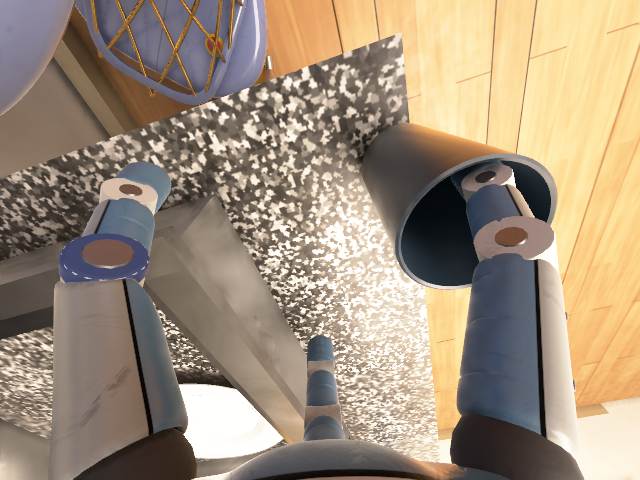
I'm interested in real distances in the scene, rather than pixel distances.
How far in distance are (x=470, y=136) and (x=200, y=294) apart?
124.6 centimetres

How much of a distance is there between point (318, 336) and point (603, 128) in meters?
1.587

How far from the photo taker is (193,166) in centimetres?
19.2

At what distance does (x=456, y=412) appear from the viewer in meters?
2.479

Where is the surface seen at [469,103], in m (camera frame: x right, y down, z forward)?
(0.590, -0.539, 0.987)

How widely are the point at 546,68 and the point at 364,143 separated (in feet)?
4.067

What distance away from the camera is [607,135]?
1.076 metres

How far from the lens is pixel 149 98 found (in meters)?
0.933

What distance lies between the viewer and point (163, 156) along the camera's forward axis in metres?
0.187

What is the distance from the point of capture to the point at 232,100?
16.9 centimetres

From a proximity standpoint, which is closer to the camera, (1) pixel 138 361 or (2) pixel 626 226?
(1) pixel 138 361

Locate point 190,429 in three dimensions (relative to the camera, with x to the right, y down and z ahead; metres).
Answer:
(-0.220, 0.322, 0.425)

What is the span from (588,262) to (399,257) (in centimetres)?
205.6

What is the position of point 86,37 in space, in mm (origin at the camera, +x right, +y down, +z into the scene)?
(-777, -674, 832)

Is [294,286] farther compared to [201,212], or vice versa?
[294,286]

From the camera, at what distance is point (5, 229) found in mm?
214

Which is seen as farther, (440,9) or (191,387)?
(440,9)

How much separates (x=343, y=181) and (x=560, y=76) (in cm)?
129.8

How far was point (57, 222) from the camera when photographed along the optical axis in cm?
21.3

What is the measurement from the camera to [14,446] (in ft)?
1.296

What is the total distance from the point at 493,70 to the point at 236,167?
3.848 feet

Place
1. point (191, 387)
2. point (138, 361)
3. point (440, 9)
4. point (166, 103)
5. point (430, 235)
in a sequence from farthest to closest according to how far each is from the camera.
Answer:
point (166, 103) → point (440, 9) → point (191, 387) → point (430, 235) → point (138, 361)

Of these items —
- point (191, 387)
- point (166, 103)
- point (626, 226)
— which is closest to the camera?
point (191, 387)
